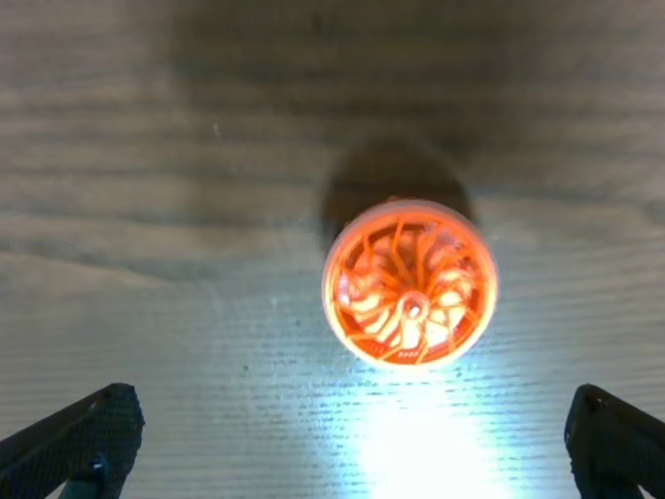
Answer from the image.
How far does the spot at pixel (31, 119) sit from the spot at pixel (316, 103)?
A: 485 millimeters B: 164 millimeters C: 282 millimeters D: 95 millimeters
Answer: D
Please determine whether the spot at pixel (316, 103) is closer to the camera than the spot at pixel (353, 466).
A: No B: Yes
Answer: B
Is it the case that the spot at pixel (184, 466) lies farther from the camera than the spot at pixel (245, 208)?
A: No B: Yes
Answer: B
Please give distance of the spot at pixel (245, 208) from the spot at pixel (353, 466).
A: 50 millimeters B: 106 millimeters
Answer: B
